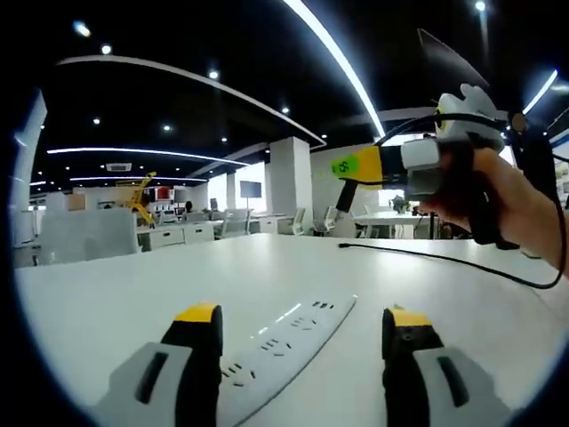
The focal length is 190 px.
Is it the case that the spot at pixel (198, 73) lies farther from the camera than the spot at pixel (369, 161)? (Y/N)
Y
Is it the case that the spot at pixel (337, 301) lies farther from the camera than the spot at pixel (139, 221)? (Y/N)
N
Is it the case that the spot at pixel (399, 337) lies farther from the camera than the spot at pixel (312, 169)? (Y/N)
N
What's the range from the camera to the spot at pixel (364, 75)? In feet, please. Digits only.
6.9
